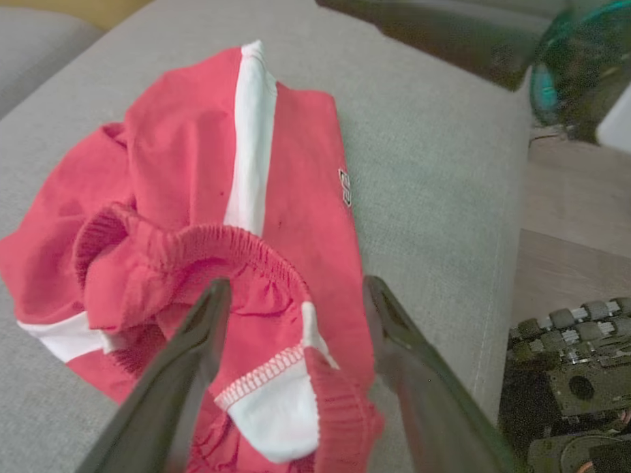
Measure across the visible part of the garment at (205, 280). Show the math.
Physical span: about 18.4 cm
Edges: (14, 309), (359, 258)
Apparent span = sqrt((359 - 14)^2 + (309 - 258)^2) = 349 px
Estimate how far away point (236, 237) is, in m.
0.15
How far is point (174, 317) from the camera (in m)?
0.15
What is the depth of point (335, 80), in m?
0.30
